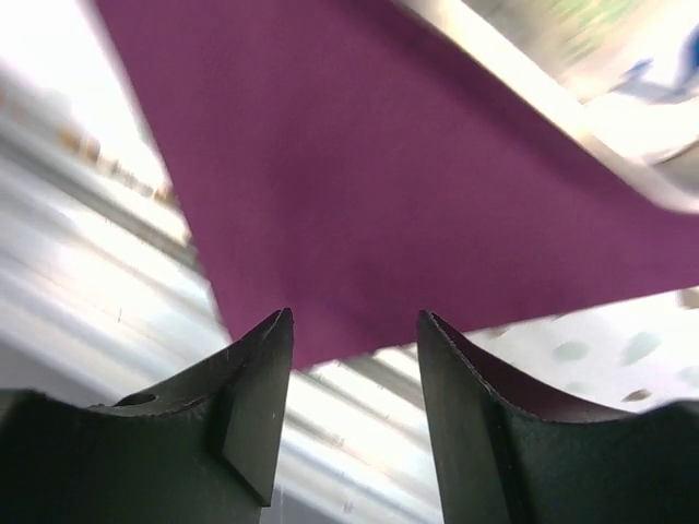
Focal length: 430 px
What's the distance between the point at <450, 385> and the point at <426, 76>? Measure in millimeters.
Roughly 121 mm.
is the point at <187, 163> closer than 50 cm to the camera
Yes.
